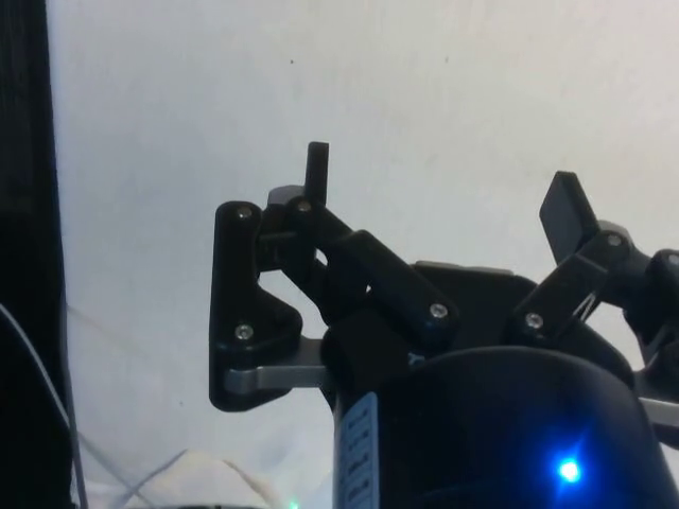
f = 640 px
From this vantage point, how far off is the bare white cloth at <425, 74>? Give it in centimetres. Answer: About 49 centimetres from the camera.
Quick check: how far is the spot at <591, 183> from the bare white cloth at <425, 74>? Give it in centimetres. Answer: Looks like 17 centimetres.
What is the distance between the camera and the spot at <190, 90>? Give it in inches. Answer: Its depth is about 20 inches.
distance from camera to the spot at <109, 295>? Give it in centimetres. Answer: 63 centimetres or so.
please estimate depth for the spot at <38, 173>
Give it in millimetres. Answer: I'd say 552 millimetres.
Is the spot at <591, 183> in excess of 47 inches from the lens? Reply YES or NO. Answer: NO
